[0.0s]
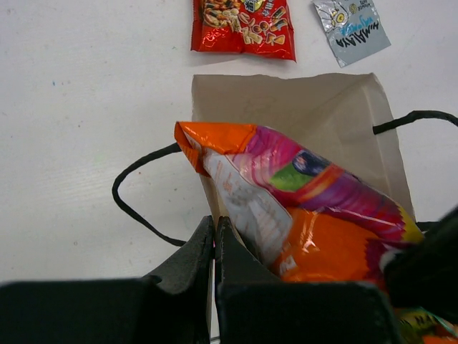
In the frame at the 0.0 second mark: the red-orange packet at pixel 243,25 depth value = 344 millimeters.
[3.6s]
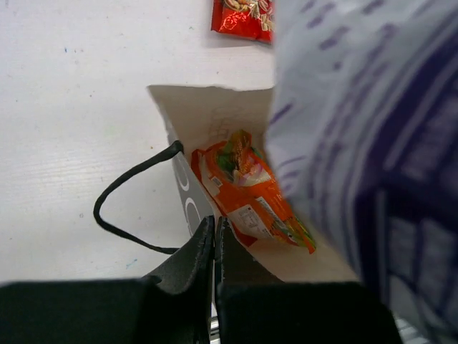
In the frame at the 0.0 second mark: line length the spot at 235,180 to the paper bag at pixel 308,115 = 117 millimeters.
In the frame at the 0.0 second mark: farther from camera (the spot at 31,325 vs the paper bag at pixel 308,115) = The paper bag at pixel 308,115.
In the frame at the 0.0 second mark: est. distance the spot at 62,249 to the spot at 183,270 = 320 millimeters.
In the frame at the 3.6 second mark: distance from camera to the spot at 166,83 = 357 millimeters.
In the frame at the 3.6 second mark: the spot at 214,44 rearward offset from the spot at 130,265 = 53 millimeters.
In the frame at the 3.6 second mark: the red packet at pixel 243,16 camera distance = 350 millimeters.
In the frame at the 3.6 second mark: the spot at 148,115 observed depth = 347 millimeters.
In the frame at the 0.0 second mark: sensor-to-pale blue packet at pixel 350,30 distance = 394 millimeters.
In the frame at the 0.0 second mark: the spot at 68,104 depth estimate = 347 millimeters.
